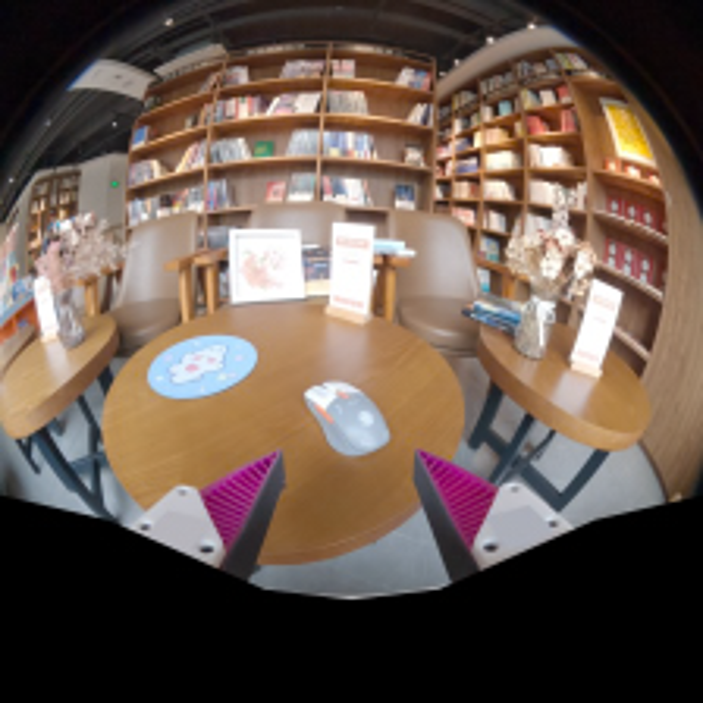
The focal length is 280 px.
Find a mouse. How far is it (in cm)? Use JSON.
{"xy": [349, 422], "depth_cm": 28.7}
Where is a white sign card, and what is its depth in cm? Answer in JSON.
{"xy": [585, 359], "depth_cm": 46.7}
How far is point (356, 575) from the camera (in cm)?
53.2
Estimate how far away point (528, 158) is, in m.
1.59
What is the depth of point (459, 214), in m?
3.13
